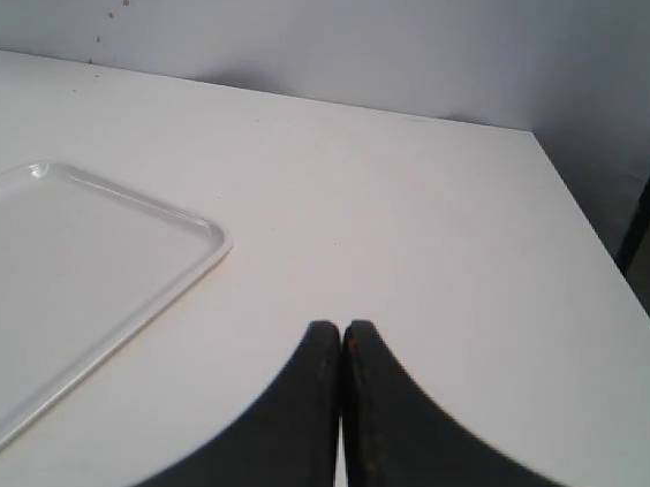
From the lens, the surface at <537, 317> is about 43 cm away.
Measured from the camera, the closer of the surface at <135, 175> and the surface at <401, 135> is the surface at <135, 175>.
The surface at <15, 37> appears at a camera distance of 69 cm.
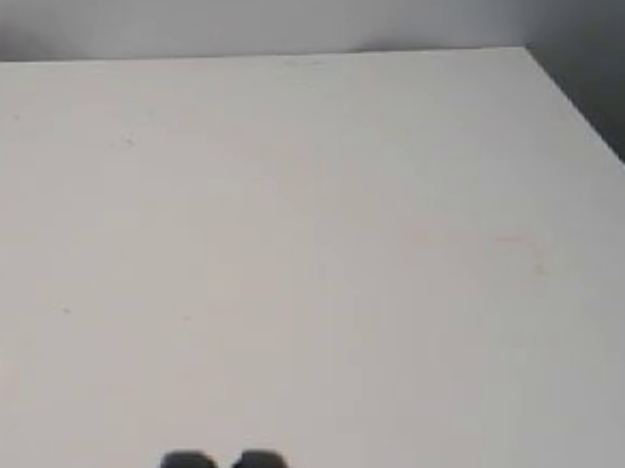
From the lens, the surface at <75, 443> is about 39 cm away.
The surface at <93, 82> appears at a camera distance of 69 cm.
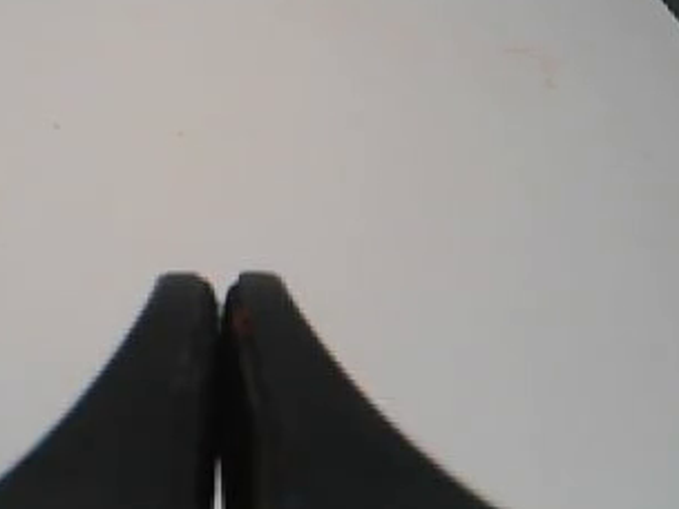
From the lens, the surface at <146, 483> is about 8 cm away.
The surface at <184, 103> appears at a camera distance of 48 cm.
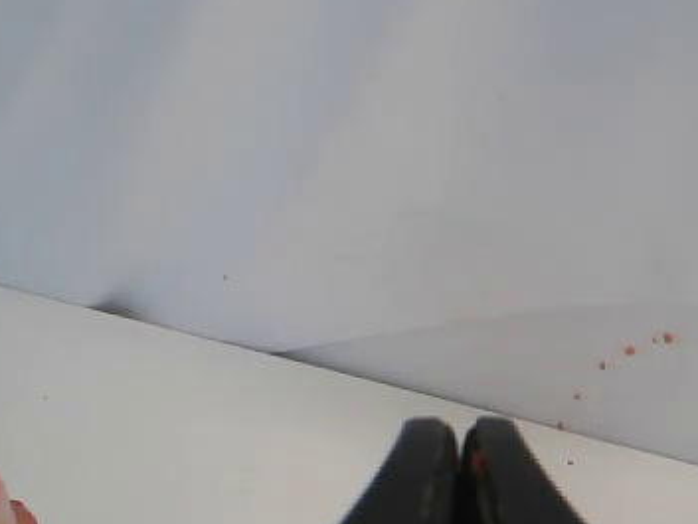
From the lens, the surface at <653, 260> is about 60 cm away.
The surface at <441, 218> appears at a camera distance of 68 cm.
